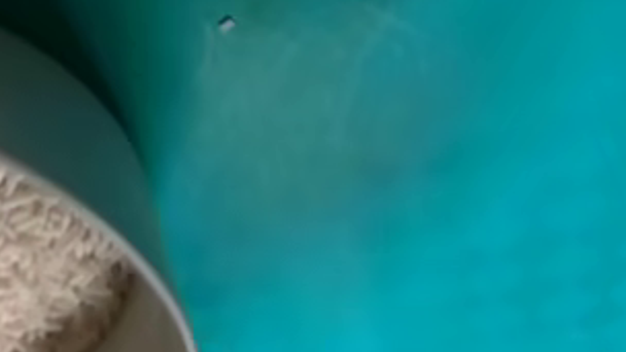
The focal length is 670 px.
<question>Depth reading at the spot at pixel (571,134) in mm? Reply in plain English.</question>
<answer>It's about 150 mm away.</answer>
<question>Estimate how far from the lens the spot at pixel (281,266) is. (Unit: mm) Reply in plain English.</question>
<answer>It's about 166 mm away.</answer>
<question>Need depth of the spot at pixel (592,210) from the camera. (Unit: mm) Reply in plain English.</question>
<answer>Around 166 mm.</answer>
<question>how far away is the spot at pixel (64,311) from the camera in this shot
(Unit: mm) Reply in plain English.</question>
<answer>Around 142 mm.</answer>
<question>Relative to the camera, is the spot at pixel (569,233) nearer than the spot at pixel (318,42)?</question>
<answer>No</answer>
<question>Find the distance between the spot at pixel (410,192) and the camera. (Unit: mm) Reply in plain English.</question>
<answer>Somewhere near 155 mm.</answer>
